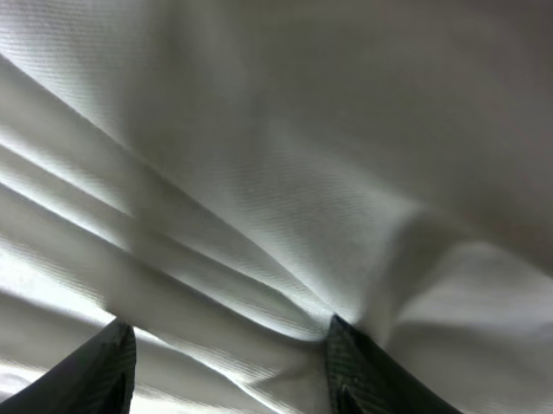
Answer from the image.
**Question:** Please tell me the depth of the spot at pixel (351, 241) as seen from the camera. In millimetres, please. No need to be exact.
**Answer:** about 80mm

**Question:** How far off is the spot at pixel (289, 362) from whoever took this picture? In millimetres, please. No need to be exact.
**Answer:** about 103mm

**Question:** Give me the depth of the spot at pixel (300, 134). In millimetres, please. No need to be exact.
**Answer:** about 67mm

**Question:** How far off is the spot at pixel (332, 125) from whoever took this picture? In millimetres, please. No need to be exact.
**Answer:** about 66mm

